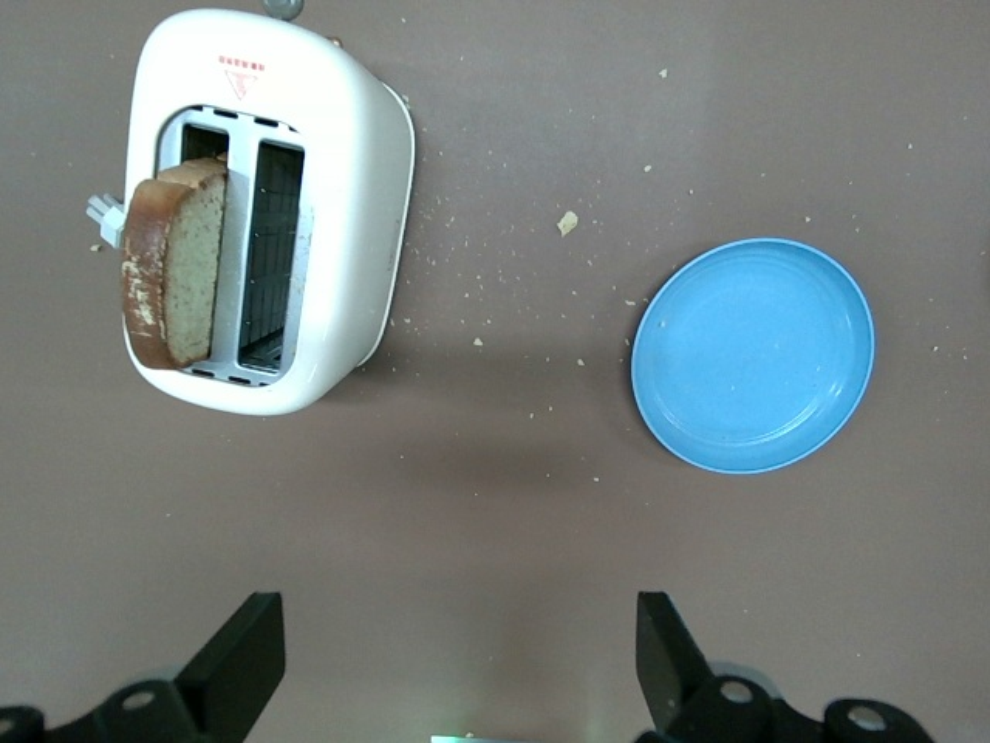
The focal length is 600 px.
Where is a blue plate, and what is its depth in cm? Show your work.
Pixel: (754, 341)
Edges: (633, 356), (873, 356)
Span in pixels = 873 - 633 = 240 px
Real span ≈ 19.7 cm
Distance = focal length * real span / span in pixels = 600 * 19.7 / 240 = 49.2 cm
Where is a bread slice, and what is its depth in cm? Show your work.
Pixel: (174, 228)
Edges: (160, 367), (178, 166)
Span in pixels = sqrt((178 - 160)^2 + (367 - 166)^2) = 202 px
Real span ≈ 10.1 cm
Distance = focal length * real span / span in pixels = 600 * 10.1 / 202 = 30.0 cm
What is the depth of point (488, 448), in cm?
53.6
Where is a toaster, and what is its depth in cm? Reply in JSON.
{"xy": [314, 135], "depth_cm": 31.7}
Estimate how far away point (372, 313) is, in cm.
42.8
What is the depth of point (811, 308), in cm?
49.3
